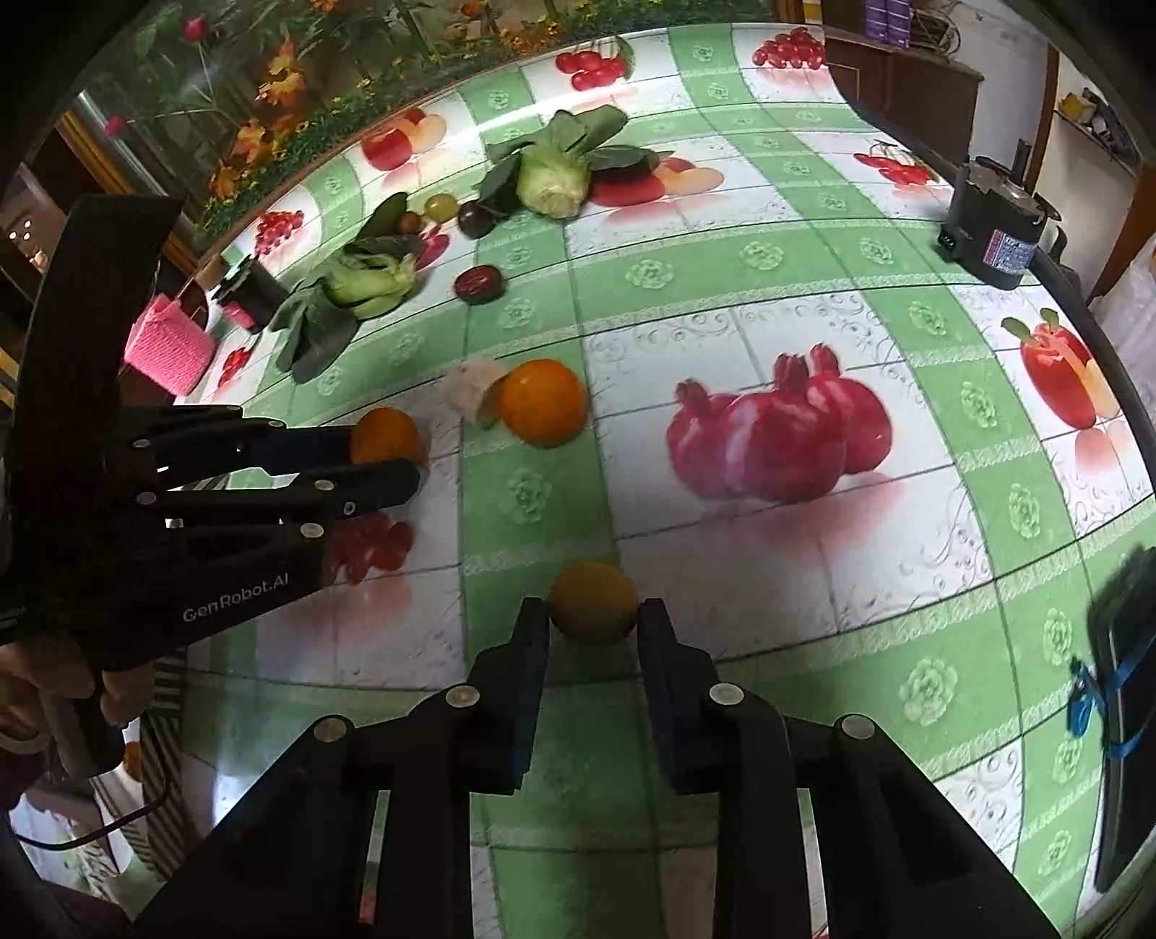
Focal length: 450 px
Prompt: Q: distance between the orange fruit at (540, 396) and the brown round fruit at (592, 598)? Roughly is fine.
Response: ~73 mm

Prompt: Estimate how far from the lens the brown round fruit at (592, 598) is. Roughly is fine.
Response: ~115 mm

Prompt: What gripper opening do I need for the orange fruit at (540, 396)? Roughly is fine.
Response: ~31 mm

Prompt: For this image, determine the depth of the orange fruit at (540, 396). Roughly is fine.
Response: ~151 mm

